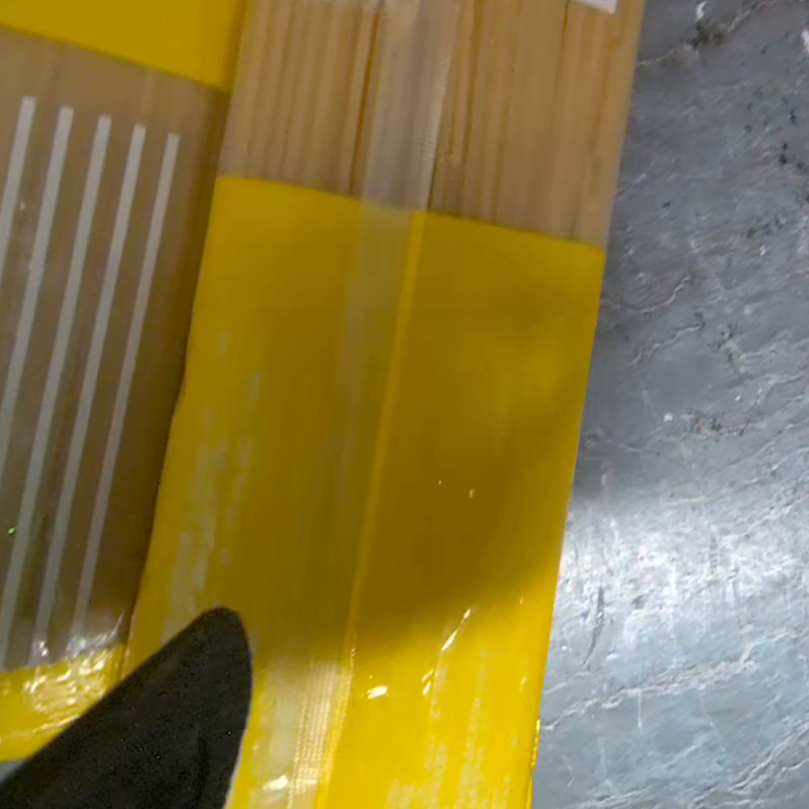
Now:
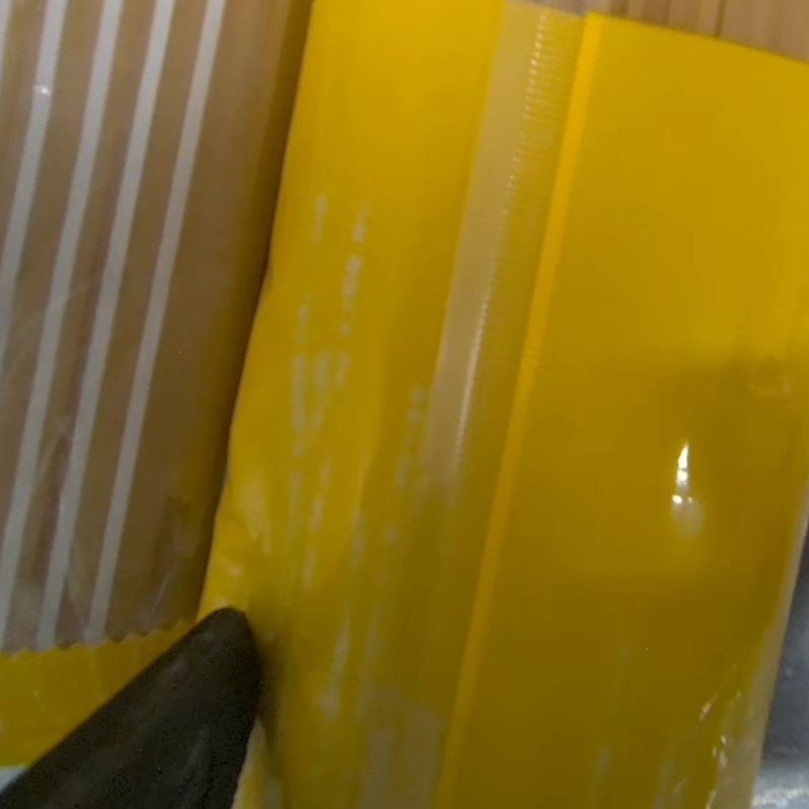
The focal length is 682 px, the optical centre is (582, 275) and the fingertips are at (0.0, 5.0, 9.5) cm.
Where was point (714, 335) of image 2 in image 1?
[500, 411]
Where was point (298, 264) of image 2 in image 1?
[206, 379]
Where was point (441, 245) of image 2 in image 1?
[322, 366]
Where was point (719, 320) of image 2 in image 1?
[502, 401]
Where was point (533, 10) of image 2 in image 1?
[381, 210]
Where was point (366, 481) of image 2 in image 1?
[269, 525]
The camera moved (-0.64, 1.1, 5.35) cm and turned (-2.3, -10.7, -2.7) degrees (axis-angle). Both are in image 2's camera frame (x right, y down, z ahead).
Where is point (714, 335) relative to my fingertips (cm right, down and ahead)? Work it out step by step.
In image 1: (500, 411)
Lens distortion: small
With the camera's turn undone = (500, 411) rotated by (2.3, 10.7, 2.7) degrees = (622, 381)
Parallax in x = 622 - 714 = -92 px
Pixels from centre = 622 - 582 = 40 px
Depth = (focal length · move right - pixels from centre · move ahead) / parallax = (682 · (-0.64) - 40 · 5.35) / (-92) = (-436.48 - 214) / (-92) = -650.48 / (-92) = 7.1 cm
Right of the camera = (x - centre x) · depth / focal length = (714 - 582) · 7.1 / 682 = 1.4 cm
Down from the camera = (y - centre y) · depth / focal length = (335 - 275) · 7.1 / 682 = 0.6 cm
Offset = (right, down, depth) - fingertips = (1.4, 0.6, 7.1) - (0.0, 5.0, 9.5) = (1.4, -4.4, -2.4) cm
Would the fingertips close on that exact spot? no
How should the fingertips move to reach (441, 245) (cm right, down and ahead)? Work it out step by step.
In image 1: (322, 366)
Lens distortion: small, but non-square pixels can throw off triangulation
Depth by eye ≈ 7.8 cm
Right of the camera = (x - centre x) · depth / focal length = (441 - 582) · 7.8 / 682 = -1.6 cm
Down from the camera = (y - centre y) · depth / focal length = (245 - 275) · 7.8 / 682 = -0.3 cm
Offset = (right, down, depth) - fingertips = (-1.6, -0.3, 7.8) - (0.0, 5.0, 9.5) = (-1.6, -5.3, -1.7) cm
Would the fingertips close on that exact spot? no
